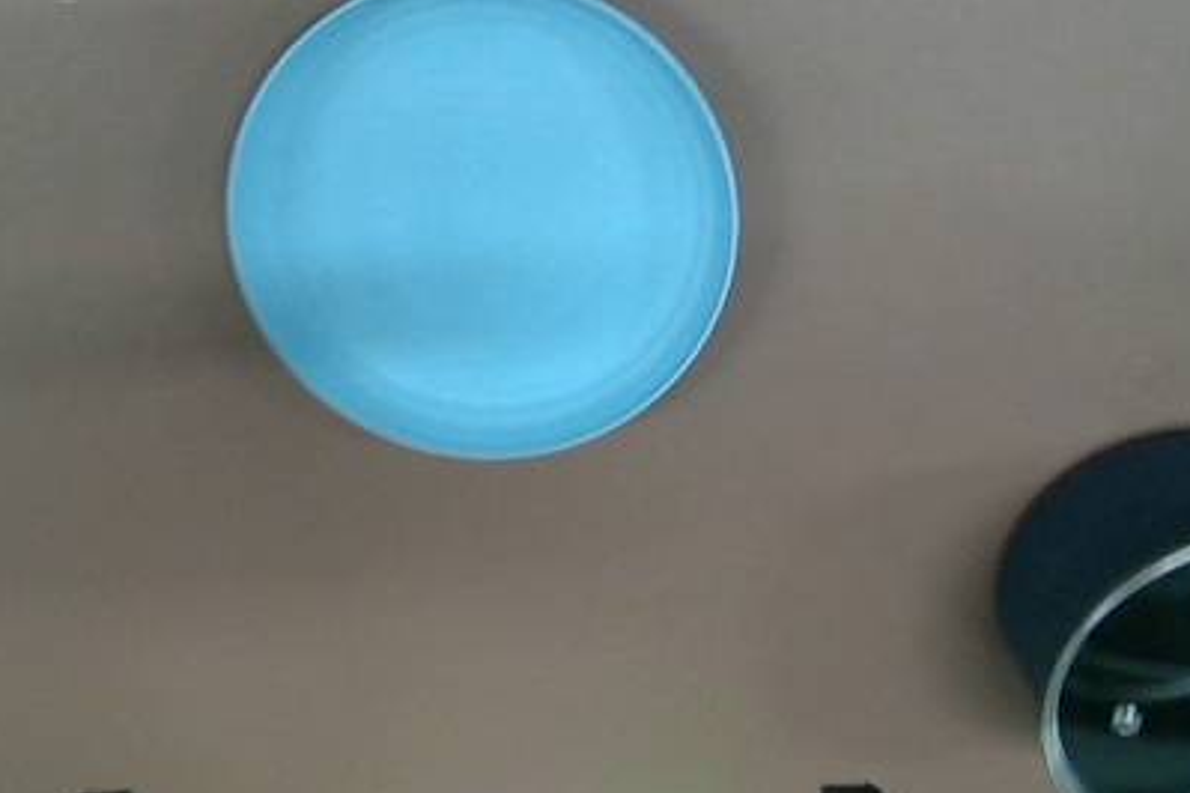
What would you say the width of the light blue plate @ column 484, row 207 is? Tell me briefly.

The light blue plate @ column 484, row 207 measures 20.1 centimeters across.

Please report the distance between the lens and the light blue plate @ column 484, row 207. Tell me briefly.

The z-distance from the camera to the light blue plate @ column 484, row 207 is 46.7 centimeters.

